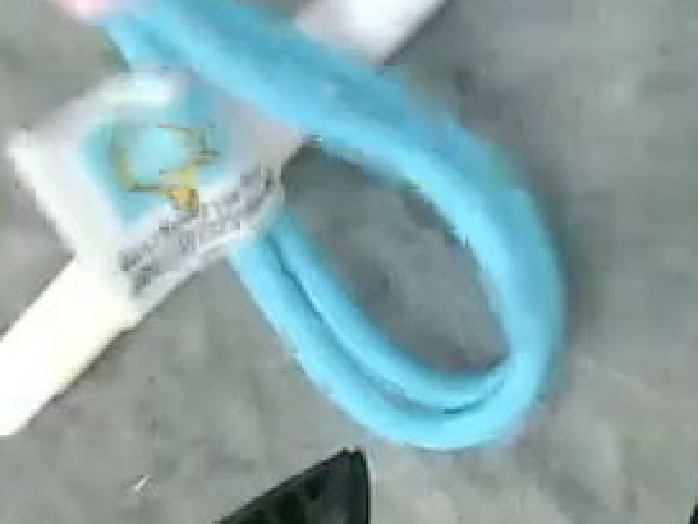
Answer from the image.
**Estimate the distance that separates the spot at <415, 52> and the spot at <694, 315>.
A: 3.0 cm B: 6.0 cm C: 1.5 cm**
B: 6.0 cm

**How far is the spot at <696, 392> located from the spot at <558, 287>?
A: 0.6 cm B: 1.4 cm C: 3.1 cm D: 6.8 cm**
C: 3.1 cm

**If I'm looking through this camera, how far away is the spot at <694, 315>?
A: 17.7 cm B: 31.6 cm C: 10.0 cm**
A: 17.7 cm

**Depth to the spot at <520, 279>, please.
A: 30.8 cm B: 16.8 cm C: 9.2 cm**
B: 16.8 cm

**How far away does the spot at <696, 392> sit from the point where this was shot?
A: 18.2 cm B: 7.8 cm C: 11.9 cm**
A: 18.2 cm

**What's the spatial distance between the spot at <384, 499> and the spot at <668, 318>?
A: 5.8 cm B: 8.2 cm**
A: 5.8 cm

**Estimate depth: the spot at <558, 287>.
A: 38.1 cm B: 17.4 cm C: 7.9 cm D: 3.6 cm**
B: 17.4 cm

**What is the depth value of the spot at <384, 499>?
A: 19.7 cm B: 9.3 cm**
A: 19.7 cm

